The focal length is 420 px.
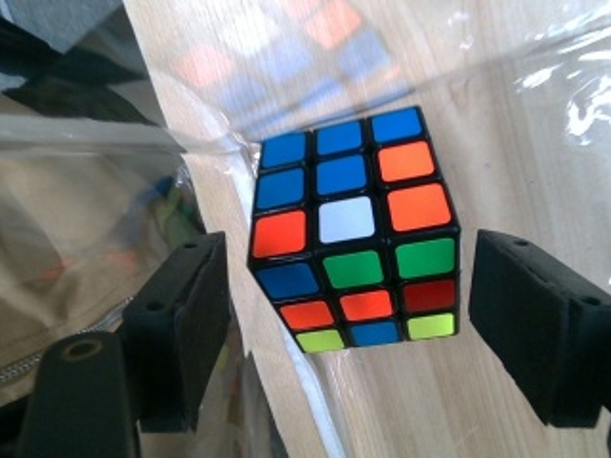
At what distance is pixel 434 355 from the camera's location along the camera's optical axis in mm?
186

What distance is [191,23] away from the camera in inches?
7.27

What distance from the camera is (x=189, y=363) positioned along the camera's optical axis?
71 millimetres

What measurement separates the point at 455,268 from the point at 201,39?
152 millimetres

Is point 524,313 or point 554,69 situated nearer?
point 524,313

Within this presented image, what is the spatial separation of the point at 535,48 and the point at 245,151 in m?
0.126

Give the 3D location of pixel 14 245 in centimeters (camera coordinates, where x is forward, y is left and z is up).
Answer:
(20.5, 14.2, -0.8)

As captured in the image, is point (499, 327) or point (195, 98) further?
point (195, 98)

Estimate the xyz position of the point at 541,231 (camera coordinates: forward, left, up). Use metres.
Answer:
(0.167, -0.096, -0.001)

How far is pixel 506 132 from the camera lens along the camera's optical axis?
16.3 cm

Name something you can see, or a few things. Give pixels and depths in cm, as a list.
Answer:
- scrambled puzzle cube [354, 229]: 11.7 cm

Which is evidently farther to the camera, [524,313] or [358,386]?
[358,386]

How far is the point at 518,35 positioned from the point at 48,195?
231 millimetres

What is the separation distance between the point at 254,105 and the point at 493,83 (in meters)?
0.100

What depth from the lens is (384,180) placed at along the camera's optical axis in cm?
12.7

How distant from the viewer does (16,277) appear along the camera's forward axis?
20.2cm

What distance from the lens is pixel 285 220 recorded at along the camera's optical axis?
12.7 cm

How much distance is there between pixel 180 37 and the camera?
0.187 m
